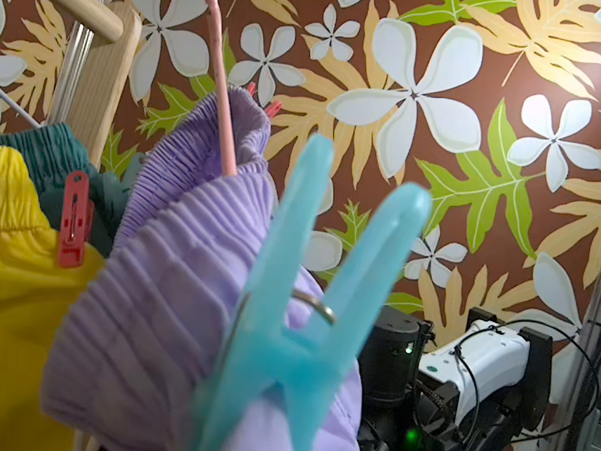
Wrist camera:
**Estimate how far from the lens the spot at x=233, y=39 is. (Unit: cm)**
It's roughly 87.6 centimetres from the lens.

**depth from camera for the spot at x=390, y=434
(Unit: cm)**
I'd say 38.8 centimetres.

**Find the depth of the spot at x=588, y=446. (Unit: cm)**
I'd estimate 78.5 centimetres.

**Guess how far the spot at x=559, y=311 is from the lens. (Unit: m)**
Roughly 0.819 metres from the viewpoint.

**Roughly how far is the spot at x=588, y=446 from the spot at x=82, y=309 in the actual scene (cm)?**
Roughly 88.7 centimetres in a straight line.

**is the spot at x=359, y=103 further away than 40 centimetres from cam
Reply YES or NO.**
YES.

